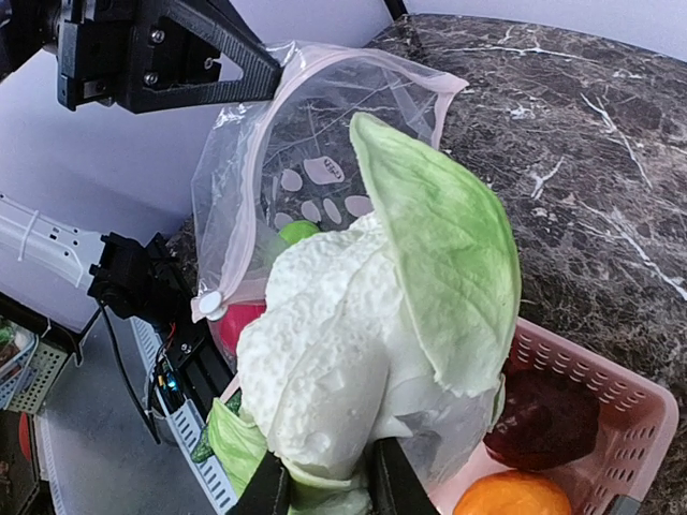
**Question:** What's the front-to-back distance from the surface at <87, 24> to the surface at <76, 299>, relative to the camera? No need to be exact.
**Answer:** Compared with the surface at <87, 24>, the surface at <76, 299> is farther from the lens by 48 cm.

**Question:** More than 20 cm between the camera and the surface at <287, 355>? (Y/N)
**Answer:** N

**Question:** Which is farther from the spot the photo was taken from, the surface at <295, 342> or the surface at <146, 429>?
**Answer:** Comparing the surface at <295, 342> with the surface at <146, 429>, the object at greater depth is the surface at <146, 429>.

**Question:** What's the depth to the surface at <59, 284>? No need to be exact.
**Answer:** The distance between the camera and the surface at <59, 284> comes out to 56 cm.

